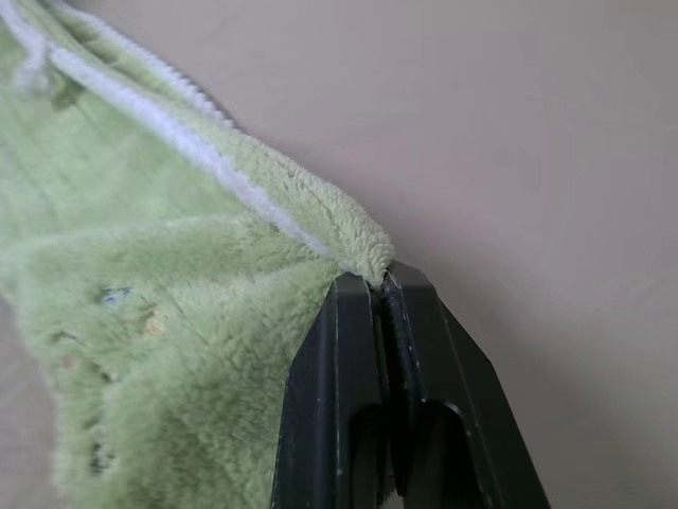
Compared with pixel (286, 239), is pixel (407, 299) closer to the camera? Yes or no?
Yes
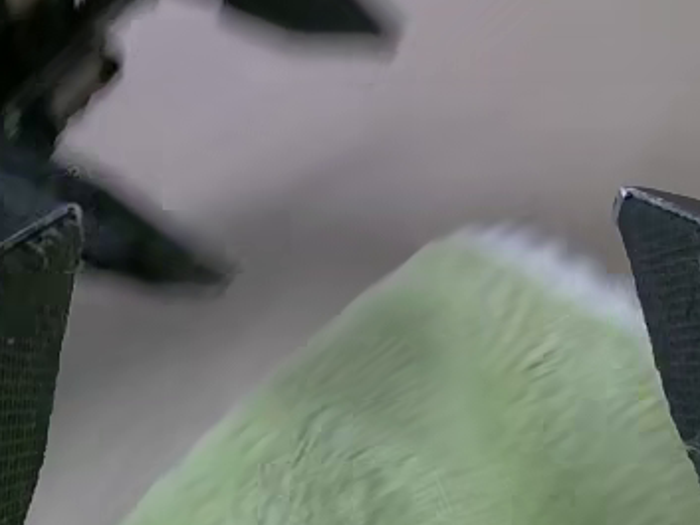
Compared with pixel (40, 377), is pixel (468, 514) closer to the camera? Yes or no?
No
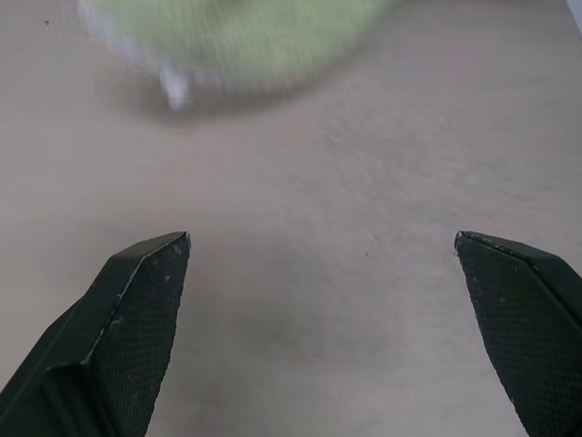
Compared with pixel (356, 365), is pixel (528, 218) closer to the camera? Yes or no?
No
